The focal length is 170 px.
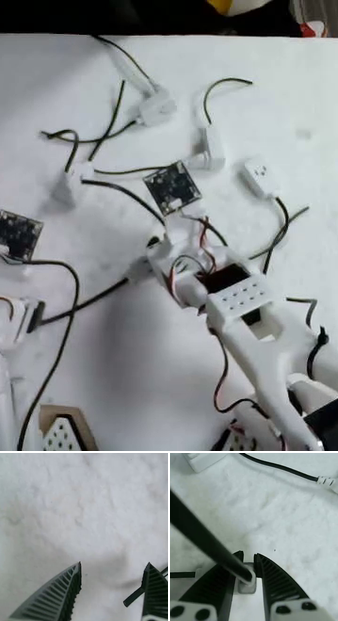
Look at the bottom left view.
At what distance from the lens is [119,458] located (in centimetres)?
13.2

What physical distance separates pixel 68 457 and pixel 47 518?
54mm

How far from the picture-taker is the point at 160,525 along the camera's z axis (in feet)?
0.42

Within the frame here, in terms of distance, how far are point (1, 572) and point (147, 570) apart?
5.16 inches

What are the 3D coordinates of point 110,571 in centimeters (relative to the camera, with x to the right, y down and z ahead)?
(2.1, 2.8, 13.9)

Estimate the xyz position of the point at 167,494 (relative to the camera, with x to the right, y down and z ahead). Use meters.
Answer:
(0.061, -0.031, 0.125)

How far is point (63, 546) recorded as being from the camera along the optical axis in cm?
14.8

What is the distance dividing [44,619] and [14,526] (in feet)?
0.34

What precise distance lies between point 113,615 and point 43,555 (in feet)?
0.25

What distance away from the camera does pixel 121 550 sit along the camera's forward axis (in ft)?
0.45

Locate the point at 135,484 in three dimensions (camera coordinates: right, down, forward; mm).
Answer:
(39, -40, 130)

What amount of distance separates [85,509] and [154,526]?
0.06 meters

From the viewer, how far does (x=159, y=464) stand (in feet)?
0.41

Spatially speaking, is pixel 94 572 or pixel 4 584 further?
pixel 4 584

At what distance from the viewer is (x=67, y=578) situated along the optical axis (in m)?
0.11

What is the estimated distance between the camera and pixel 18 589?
0.16 m

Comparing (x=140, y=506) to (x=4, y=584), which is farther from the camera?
(x=4, y=584)

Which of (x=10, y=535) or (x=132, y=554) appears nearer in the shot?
(x=132, y=554)

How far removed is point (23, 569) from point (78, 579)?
0.216ft

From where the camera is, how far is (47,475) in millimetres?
148

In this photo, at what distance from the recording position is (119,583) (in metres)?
0.14
